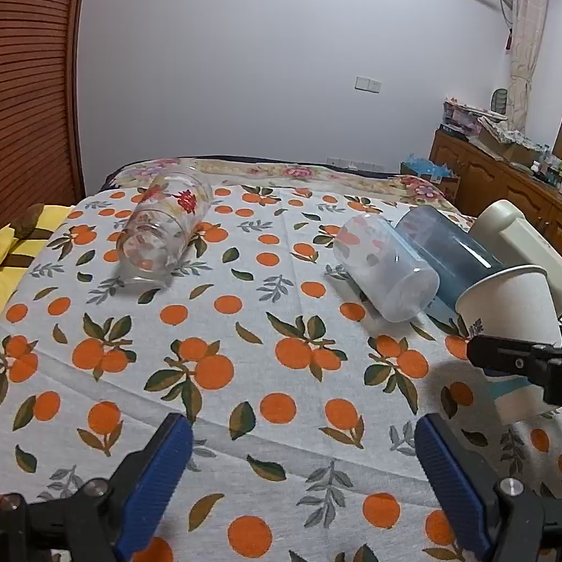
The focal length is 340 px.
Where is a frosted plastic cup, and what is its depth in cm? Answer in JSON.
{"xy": [386, 268], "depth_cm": 24.1}
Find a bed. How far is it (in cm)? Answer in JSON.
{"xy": [287, 173], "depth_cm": 126.1}
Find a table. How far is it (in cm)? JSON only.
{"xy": [254, 392], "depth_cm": 19.5}
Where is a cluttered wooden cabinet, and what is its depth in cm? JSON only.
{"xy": [528, 195], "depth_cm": 132.3}
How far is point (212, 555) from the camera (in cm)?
12.4
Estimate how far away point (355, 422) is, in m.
0.192
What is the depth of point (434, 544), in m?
0.141
